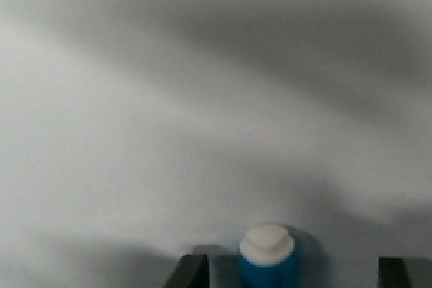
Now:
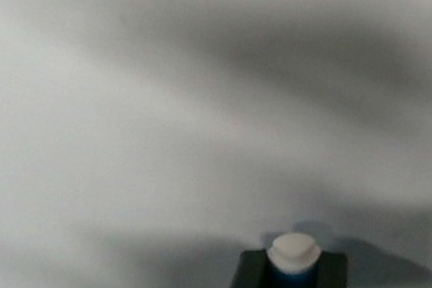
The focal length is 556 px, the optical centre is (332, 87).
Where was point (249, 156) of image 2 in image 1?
[232, 150]
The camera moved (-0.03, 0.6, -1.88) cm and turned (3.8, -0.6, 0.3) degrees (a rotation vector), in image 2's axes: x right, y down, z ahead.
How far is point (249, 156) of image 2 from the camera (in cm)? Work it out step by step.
In image 1: (232, 150)
Lens distortion: small
With the camera's turn undone = (232, 150) rotated by (-3.8, 0.6, -0.3) degrees = (237, 188)
Disparity in y = 188 - 156 = 32 px
Pixels from centre = 188 - 87 = 101 px
Depth = (focal length · move down - pixels from centre · move ahead) / disparity = (556 · 0.6 - 101 · (-1.88)) / 32 = (333.6 - (-189.88)) / 32 = 523.48 / 32 = 16.4 cm
